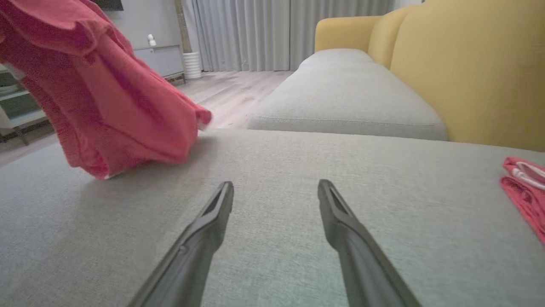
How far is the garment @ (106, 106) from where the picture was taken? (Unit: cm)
21.7 centimetres.
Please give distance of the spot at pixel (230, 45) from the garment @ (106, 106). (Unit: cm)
401.1 centimetres.
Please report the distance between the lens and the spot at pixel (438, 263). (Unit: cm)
15.9 centimetres.
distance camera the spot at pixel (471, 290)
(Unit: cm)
14.2 centimetres.
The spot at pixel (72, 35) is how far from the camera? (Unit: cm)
16.2 centimetres.
